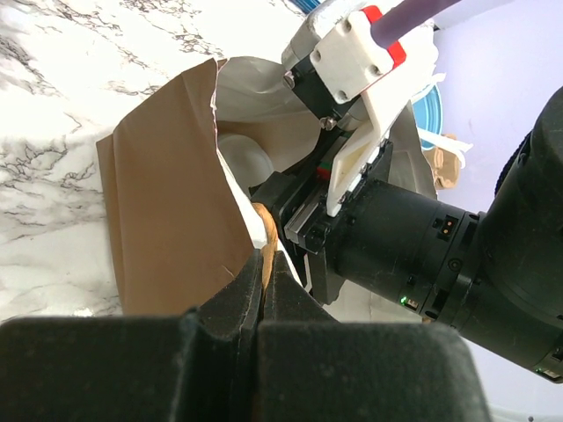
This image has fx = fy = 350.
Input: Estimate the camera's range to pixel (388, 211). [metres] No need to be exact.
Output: 0.16
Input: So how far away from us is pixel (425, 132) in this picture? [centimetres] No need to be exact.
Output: 47
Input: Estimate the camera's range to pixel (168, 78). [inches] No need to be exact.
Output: 15
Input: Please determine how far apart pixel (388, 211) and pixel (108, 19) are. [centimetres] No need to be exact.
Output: 34
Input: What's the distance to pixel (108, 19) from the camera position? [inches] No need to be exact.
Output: 13
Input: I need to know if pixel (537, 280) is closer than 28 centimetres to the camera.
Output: Yes
